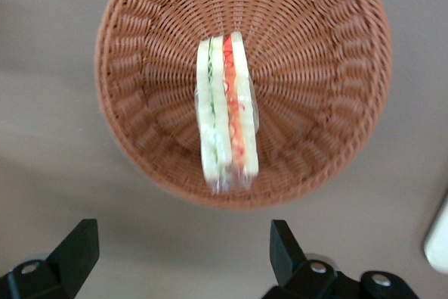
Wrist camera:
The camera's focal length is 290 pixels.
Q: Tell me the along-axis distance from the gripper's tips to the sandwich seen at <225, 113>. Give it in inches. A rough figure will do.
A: 4 in
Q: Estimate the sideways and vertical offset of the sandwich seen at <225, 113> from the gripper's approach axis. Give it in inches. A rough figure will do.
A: right 1 in and up 2 in
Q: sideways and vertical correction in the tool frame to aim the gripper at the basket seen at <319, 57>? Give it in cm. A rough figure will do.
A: right 13 cm and up 10 cm
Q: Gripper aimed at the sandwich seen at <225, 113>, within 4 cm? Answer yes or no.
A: no
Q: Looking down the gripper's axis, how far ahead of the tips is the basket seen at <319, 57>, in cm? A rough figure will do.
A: 17 cm
